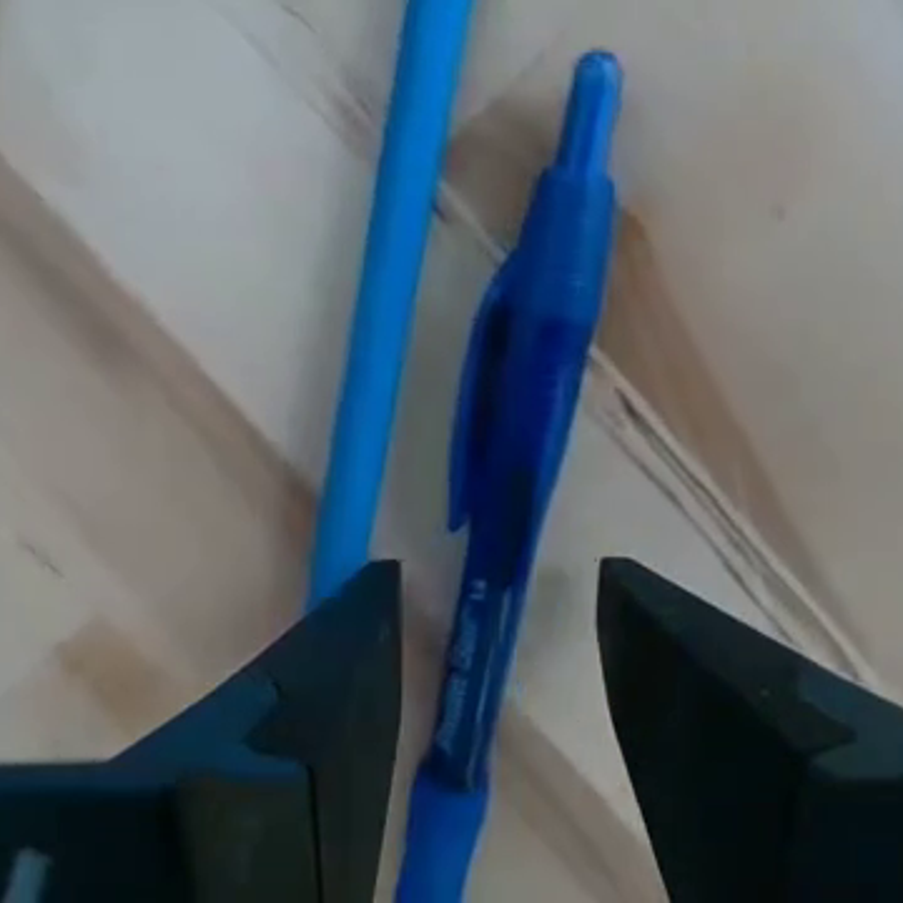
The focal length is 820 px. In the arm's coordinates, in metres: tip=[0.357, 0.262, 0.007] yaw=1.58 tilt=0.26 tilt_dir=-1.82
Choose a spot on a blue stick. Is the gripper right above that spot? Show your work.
Blue stick: pixel (380, 292)
Spot straight below the gripper: (513, 587)
Error right in the image ≈ -0.019 m
Error up in the image ≈ 0.039 m
Image right, in the arm's axes = (cos(yaw), sin(yaw)) = (cos(1.58), sin(1.58)) = (-0.009, 1.000)
Image up, in the arm's axes = (-sin(yaw), cos(yaw)) = (-1.000, -0.009)
Move = error right * image right + error up * image up = -0.019 * (-0.009, 1.000) + 0.039 * (-1.000, -0.009) = (-0.039, -0.019) m
New position = tip + move = (0.357, 0.262) + (-0.039, -0.019) = (0.318, 0.243) m
Distance to move = sqrt((-0.039)^2 + (-0.019)^2) = 0.043 m
Lined up (within 0.02 m)? 0.043 >= 0.02, so no
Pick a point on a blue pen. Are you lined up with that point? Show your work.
Blue pen: pixel (543, 304)
Spot straight below the gripper: (513, 587)
Error right in the image ≈ 0.002 m
Error up in the image ≈ 0.039 m
Image right, in the arm's axes = (cos(yaw), sin(yaw)) = (cos(1.58), sin(1.58)) = (-0.009, 1.000)
Image up, in the arm's axes = (-sin(yaw), cos(yaw)) = (-1.000, -0.009)
Move = error right * image right + error up * image up = 0.002 * (-0.009, 1.000) + 0.039 * (-1.000, -0.009) = (-0.039, 0.002) m
New position = tip + move = (0.357, 0.262) + (-0.039, 0.002) = (0.318, 0.264) m
Distance to move = sqrt((-0.039)^2 + 0.002^2) = 0.039 m
Lined up (within 0.02 m)? 0.039 >= 0.02, so no
